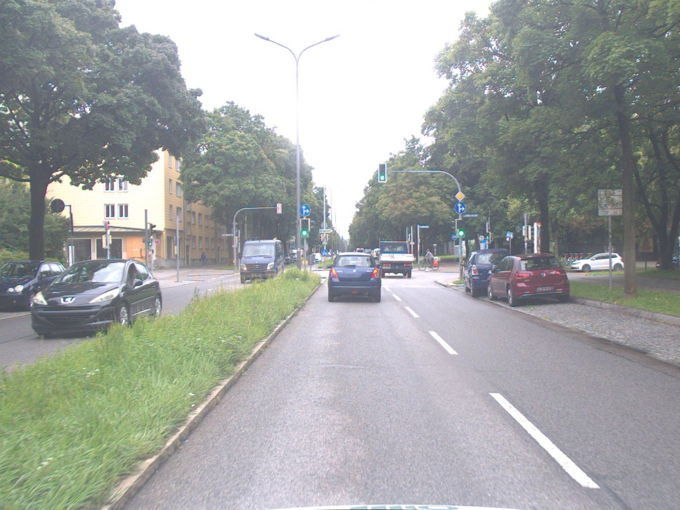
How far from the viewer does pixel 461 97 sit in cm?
2468

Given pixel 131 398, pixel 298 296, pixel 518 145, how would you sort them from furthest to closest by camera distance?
pixel 518 145
pixel 298 296
pixel 131 398

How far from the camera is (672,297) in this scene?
58.5 feet

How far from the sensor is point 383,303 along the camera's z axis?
67.9 feet

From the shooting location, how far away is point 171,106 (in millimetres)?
27294

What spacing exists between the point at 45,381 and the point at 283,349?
5.32 metres

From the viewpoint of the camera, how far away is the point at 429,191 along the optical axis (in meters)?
70.1

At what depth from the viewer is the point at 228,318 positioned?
1074 centimetres

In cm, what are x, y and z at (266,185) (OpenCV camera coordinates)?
(-741, -663, 6952)

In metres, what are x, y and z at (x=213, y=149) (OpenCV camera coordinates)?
(-12.41, -9.85, 68.03)

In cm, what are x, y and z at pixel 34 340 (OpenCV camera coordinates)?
(-576, 154, 1322)

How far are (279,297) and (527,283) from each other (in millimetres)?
7840

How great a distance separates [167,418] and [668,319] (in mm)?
12047

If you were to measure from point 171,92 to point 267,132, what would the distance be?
5208 cm

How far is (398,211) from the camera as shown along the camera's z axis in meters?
68.6

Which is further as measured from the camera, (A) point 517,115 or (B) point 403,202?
(B) point 403,202

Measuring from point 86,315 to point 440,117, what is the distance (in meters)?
16.2

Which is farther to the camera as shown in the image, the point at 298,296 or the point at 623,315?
the point at 298,296

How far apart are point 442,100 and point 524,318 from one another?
39.9 feet

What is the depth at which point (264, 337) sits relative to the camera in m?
11.3

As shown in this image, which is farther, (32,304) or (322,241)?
(322,241)

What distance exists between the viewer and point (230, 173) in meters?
68.6

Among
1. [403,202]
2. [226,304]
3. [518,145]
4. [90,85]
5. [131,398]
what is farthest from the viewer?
[403,202]
